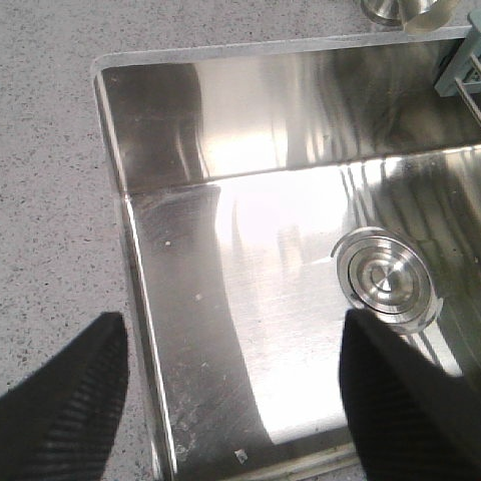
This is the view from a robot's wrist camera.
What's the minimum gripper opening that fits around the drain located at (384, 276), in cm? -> It's about 13.5 cm across.
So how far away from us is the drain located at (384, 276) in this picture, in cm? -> 58.7 cm, roughly.
